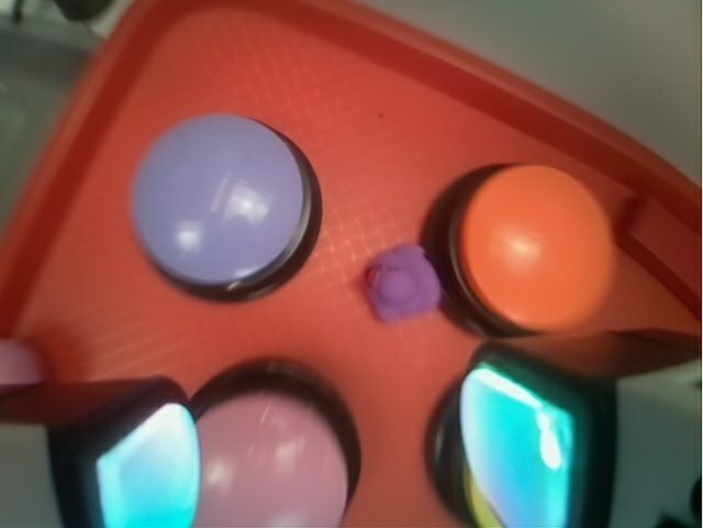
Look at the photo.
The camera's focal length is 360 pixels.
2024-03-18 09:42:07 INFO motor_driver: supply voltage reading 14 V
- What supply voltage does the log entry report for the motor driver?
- 14 V
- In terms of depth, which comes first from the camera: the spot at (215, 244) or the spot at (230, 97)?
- the spot at (215, 244)
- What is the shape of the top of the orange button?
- Round and domed
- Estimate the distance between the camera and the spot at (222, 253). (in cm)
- about 14 cm
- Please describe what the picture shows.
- The picture shows several colored, domed buttons with black bases and a small purple object in a red tray, with two gripper fingers bearing glowing turquoise surfaces at the lower edge.
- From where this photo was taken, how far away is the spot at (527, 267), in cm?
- about 15 cm
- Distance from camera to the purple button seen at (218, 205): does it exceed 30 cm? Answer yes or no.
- no
